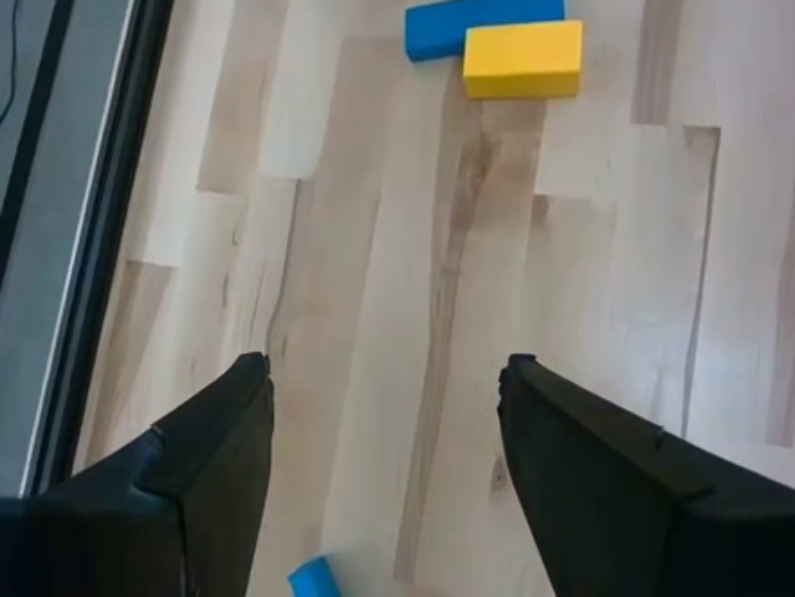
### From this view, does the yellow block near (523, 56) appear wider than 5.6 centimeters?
No

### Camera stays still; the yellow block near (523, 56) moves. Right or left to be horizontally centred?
Left

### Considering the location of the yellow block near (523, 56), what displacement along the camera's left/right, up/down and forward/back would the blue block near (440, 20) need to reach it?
Right by 3.8 centimeters, down by 3.4 centimeters, back by 3.4 centimeters

